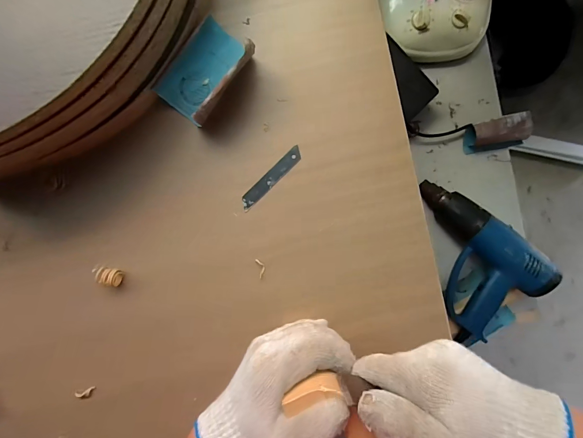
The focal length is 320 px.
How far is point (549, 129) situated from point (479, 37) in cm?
102.2

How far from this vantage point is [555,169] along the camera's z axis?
1.220 meters

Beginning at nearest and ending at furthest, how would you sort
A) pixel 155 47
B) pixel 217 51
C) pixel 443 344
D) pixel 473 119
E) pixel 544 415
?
pixel 544 415, pixel 443 344, pixel 155 47, pixel 217 51, pixel 473 119

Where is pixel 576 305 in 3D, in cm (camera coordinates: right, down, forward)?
(107.7, 32.4, 119.8)

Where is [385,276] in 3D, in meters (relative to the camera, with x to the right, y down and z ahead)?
(0.125, 0.076, 0.421)

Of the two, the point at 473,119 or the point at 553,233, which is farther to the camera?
the point at 553,233

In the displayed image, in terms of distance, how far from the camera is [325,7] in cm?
40.4

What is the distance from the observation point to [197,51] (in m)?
0.385

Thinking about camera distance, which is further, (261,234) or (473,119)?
(473,119)

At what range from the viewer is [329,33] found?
1.328 feet

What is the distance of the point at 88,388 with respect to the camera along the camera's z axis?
1.341 ft

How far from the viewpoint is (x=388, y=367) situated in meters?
0.261

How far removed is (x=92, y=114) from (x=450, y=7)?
0.589m

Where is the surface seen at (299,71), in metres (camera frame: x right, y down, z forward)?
(0.010, -0.188, 0.403)

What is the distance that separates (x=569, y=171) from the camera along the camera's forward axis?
1.231 metres

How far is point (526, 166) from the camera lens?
48.10 inches

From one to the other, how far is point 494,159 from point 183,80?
1.888 feet

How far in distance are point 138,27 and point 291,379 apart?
34.9 cm

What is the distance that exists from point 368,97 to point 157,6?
252mm

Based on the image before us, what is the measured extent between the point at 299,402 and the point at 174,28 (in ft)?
1.300

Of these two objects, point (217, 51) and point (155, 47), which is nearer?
point (155, 47)

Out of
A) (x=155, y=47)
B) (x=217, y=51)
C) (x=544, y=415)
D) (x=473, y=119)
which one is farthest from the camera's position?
(x=473, y=119)

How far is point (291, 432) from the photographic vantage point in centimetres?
24.6
